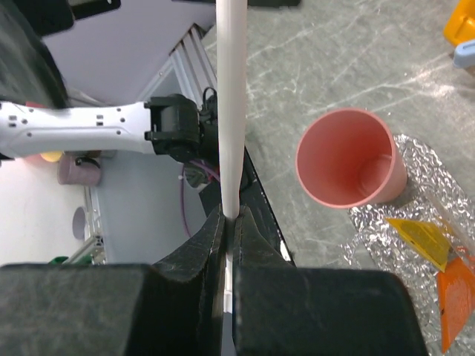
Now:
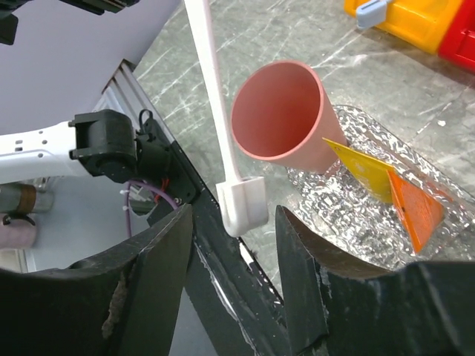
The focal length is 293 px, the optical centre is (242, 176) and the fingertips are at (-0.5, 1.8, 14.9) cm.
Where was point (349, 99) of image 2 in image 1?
[421, 132]
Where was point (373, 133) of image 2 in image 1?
[437, 177]
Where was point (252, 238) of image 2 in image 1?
[293, 239]
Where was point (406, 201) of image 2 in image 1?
[448, 300]
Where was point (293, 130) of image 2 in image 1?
[358, 167]
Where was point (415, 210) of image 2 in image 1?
[455, 305]
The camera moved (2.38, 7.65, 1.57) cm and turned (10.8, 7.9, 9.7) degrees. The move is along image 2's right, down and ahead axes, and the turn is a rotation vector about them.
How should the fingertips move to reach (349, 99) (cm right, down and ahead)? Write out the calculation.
Match in image 1: (421, 132)
Lens distortion: small
Without the rotation = (421, 132) rotated by (-10.8, -7.9, -9.7) degrees = (363, 165)
Parallax in y = 165 − 99 = 66 px
Pixels from centre = 165 − 176 = -11 px
Depth = (focal length × move down − pixels from centre × move ahead) ÷ parallax = (293 × 7.65 − (-11) × 1.57) ÷ 66 = (2241.45 − (-17.27)) ÷ 66 = 2258.72 ÷ 66 = 34.2 cm
Right of the camera = (x − centre x) × depth ÷ focal length = (349 − 242) × 34.2 ÷ 293 = 12.5 cm
Down from the camera = (y − centre y) × depth ÷ focal length = (99 − 176) × 34.2 ÷ 293 = -9.0 cm
From the fingertips = (right, down, depth) − fingertips = (12.5, -9.0, 34.2) − (-0.5, 1.8, 14.9) = (13.0, -10.8, 19.3) cm
Would the fingertips close on that exact spot? no
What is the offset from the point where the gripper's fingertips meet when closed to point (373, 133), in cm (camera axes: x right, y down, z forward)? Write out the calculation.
Match in image 1: (437, 177)
Lens distortion: small
Without the rotation = (437, 177) rotated by (-10.8, -7.9, -9.7) degrees = (387, 203)
Parallax in y = 203 − 133 = 70 px
Pixels from centre = 203 − 176 = 27 px
Depth = (focal length × move down − pixels from centre × move ahead) ÷ parallax = (293 × 7.65 − 27 × 1.57) ÷ 70 = (2241.45 − 42.39) ÷ 70 = 2199.06 ÷ 70 = 31.4 cm
Right of the camera = (x − centre x) × depth ÷ focal length = (373 − 242) × 31.4 ÷ 293 = 14.0 cm
Down from the camera = (y − centre y) × depth ÷ focal length = (133 − 176) × 31.4 ÷ 293 = -4.6 cm
From the fingertips = (right, down, depth) − fingertips = (14.0, -4.6, 31.4) − (-0.5, 1.8, 14.9) = (14.5, -6.4, 16.5) cm
Would the fingertips close on that exact spot? no
